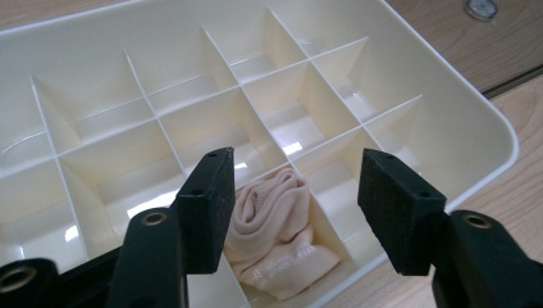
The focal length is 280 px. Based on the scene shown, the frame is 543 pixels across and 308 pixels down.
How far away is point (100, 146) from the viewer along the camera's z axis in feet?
0.537

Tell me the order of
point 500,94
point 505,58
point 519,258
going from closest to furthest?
point 519,258 < point 500,94 < point 505,58

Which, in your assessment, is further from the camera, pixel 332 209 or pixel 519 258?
pixel 332 209

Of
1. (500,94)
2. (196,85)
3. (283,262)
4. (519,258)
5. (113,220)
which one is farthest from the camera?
(500,94)

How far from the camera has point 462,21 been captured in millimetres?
320

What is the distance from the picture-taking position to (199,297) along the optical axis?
16.9 cm

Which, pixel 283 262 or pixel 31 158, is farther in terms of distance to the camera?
pixel 31 158

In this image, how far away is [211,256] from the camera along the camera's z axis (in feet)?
0.244

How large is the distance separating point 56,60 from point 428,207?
0.214 m

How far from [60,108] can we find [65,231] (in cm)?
8.5

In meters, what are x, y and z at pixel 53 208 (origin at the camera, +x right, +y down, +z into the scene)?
(-0.146, 0.036, 0.184)

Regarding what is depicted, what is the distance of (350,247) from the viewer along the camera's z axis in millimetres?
192

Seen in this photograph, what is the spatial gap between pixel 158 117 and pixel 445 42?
1.006 feet

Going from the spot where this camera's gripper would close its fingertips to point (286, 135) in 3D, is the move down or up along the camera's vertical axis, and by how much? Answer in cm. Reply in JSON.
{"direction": "up", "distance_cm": 2.3}

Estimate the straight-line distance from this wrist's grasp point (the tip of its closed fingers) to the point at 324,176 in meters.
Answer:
0.106

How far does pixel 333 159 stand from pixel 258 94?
0.076 metres

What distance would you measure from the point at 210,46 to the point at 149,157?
91 mm

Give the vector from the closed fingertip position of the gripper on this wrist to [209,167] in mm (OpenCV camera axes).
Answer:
(-29, -3, -28)

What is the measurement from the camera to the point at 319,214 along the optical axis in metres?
0.157

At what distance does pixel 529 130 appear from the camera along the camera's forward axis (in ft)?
0.855

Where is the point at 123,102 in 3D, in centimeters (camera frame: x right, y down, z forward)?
(-11.8, -4.2, 22.1)

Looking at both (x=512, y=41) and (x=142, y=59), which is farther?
(x=512, y=41)

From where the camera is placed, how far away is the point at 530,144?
0.254 meters

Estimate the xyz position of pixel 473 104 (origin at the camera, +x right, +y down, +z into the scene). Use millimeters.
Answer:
(125, -31, 171)

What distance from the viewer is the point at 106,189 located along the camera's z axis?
193 mm

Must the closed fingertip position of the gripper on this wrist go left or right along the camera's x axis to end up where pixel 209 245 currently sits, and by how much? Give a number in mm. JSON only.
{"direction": "left", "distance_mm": 26}

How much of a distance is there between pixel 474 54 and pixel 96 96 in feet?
1.206
